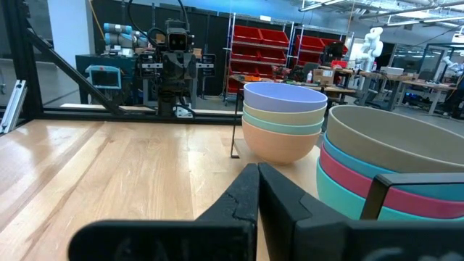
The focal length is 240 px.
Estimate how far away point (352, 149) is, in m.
0.216
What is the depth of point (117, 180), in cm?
41.9
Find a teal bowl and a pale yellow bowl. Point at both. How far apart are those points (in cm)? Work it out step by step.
Teal bowl: pixel (293, 130), depth ~ 37.0 cm
Pale yellow bowl: pixel (305, 118), depth ~ 36.8 cm
Difference across the image ~ 2.5 cm
Depth difference = 37.0 - 36.8 = 0.2 cm
Distance = sqrt(difference across the image**2 + depth difference**2) = sqrt(2.5**2 + 0.2**2) = 2.5 cm
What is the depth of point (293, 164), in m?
0.456
